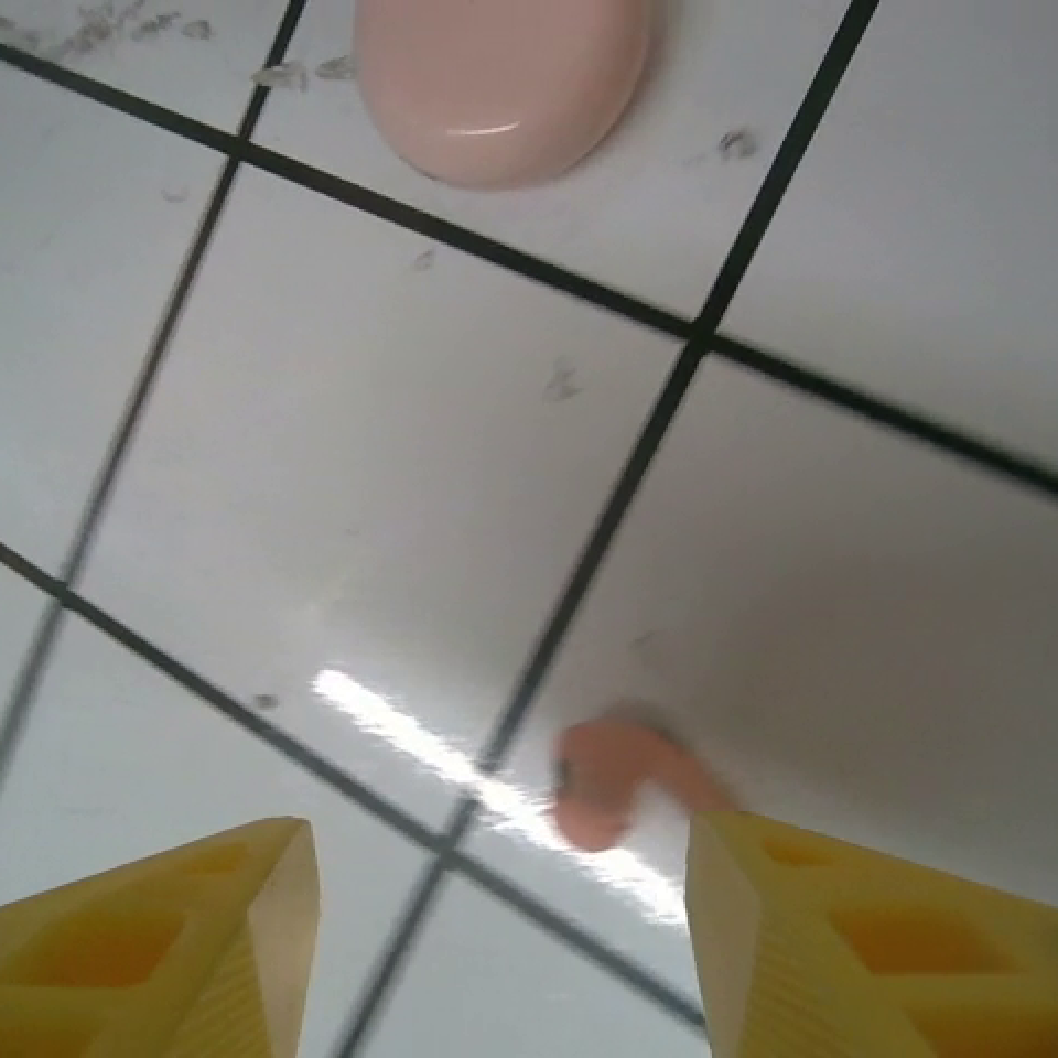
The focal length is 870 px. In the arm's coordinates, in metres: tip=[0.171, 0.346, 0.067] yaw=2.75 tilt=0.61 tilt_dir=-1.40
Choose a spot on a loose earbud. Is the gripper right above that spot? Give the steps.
Loose earbud: pixel (598, 783)
Going straight down, the gripper lands at: (618, 755)
Error right in the picture ~ -0.003 m
Error up in the picture ~ -0.005 m
Picture right, in the arm's axes = (cos(yaw), sin(yaw)) = (cos(2.75), sin(2.75)) = (-0.924, 0.382)
Picture up, in the arm's axes = (-sin(yaw), cos(yaw)) = (-0.382, -0.924)
Move = error right * picture right + error up * picture up = -0.003 * (-0.924, 0.382) + (-0.005) * (-0.382, -0.924) = (0.005, 0.003) m
Goal = tip + move = (0.171, 0.346) + (0.005, 0.003) = (0.176, 0.349) m
Length of the move = sqrt(0.005**2 + 0.003**2) = 0.006 m
Lined up (within 0.02 m)? 0.006 < 0.02, so yes
